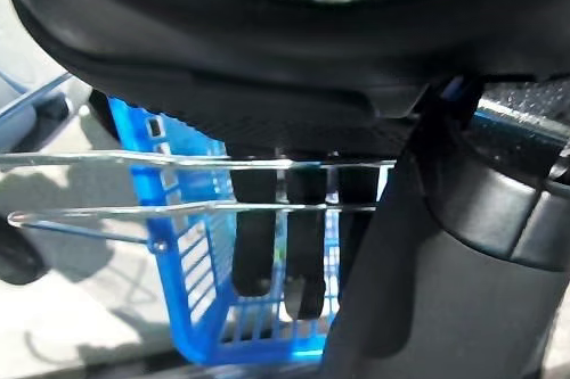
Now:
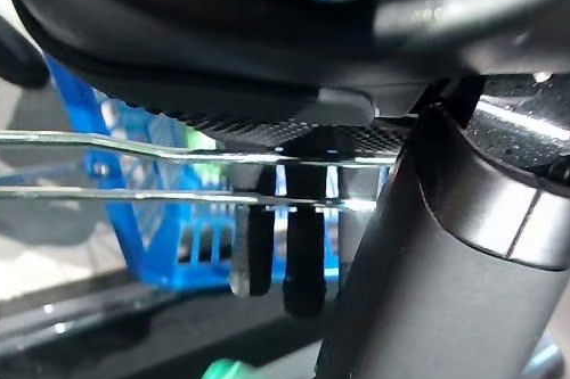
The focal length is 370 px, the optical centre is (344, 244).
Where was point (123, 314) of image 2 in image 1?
out of view
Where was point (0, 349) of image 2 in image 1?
out of view
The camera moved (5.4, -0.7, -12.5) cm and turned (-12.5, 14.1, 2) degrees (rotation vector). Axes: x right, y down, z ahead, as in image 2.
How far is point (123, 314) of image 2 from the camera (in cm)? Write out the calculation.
Same point in image 1: out of view, so can't triangulate
Estimated depth ≈ 62.7 cm
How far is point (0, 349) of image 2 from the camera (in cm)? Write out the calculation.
Same point in image 1: out of view, so can't triangulate
Estimated depth ≈ 55.8 cm
